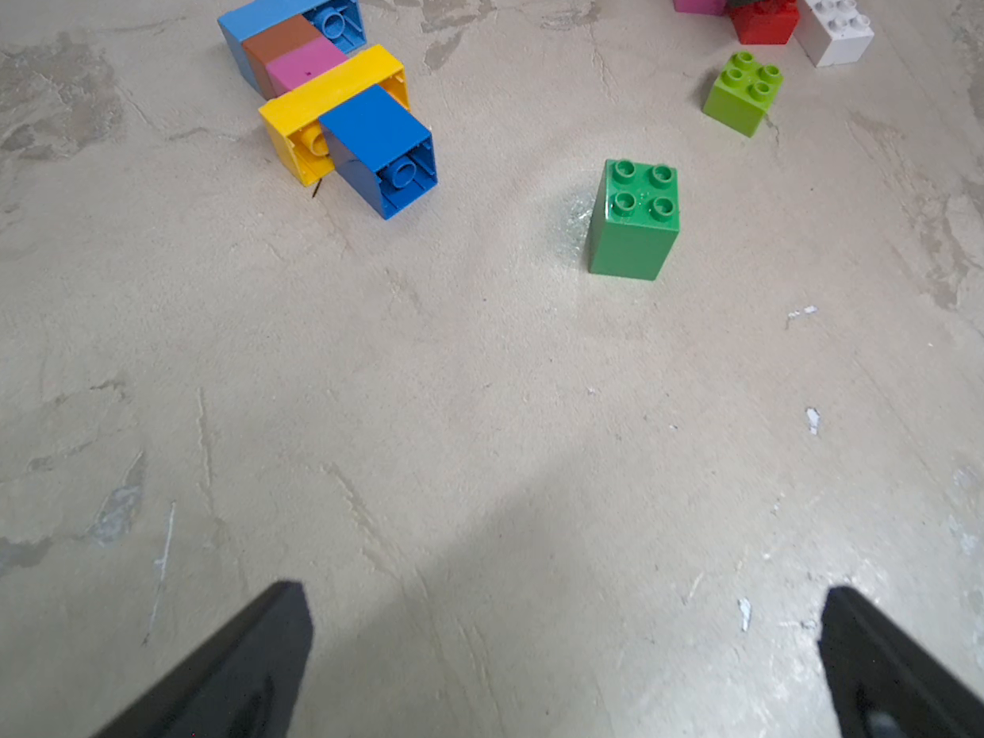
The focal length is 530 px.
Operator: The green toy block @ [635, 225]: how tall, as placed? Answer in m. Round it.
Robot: 0.04
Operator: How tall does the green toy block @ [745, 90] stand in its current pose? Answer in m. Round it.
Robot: 0.02
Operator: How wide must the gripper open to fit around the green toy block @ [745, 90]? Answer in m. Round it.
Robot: 0.03
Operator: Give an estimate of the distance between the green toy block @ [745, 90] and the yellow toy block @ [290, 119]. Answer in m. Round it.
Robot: 0.22
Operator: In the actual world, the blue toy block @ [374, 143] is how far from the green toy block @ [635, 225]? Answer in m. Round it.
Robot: 0.11
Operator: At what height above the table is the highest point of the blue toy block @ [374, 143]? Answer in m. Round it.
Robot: 0.03
